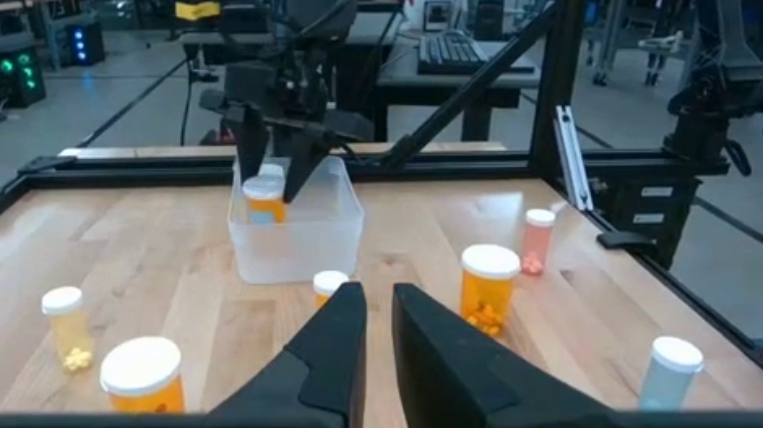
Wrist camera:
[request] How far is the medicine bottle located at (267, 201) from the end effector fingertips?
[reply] roughly 42.1 cm
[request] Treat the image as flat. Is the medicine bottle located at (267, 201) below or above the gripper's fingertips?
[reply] above
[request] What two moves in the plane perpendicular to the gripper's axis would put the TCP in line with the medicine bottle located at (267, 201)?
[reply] left by 7.6 cm; down by 10.7 cm
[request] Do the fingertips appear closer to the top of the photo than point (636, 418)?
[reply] yes
